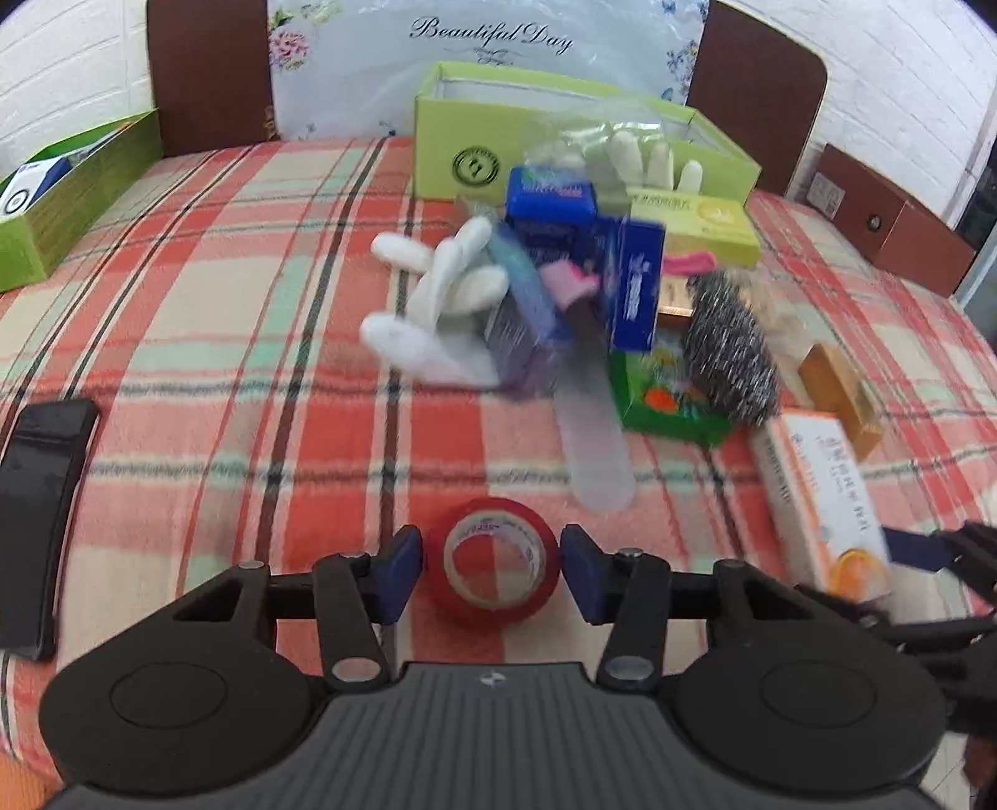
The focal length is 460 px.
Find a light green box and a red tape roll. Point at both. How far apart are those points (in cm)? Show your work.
Light green box: pixel (475, 113), depth ≈ 27.0 cm
Red tape roll: pixel (500, 518), depth ≈ 14.0 cm
Offset across the image ≈ 24.4 cm
Depth offset = 27.0 - 14.0 = 13.0 cm
Total distance = √(offset across the image² + depth offset²) = √(24.4² + 13.0²) = 27.6 cm
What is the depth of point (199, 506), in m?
0.164
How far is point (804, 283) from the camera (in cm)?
35.6
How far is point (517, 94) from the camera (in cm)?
37.6
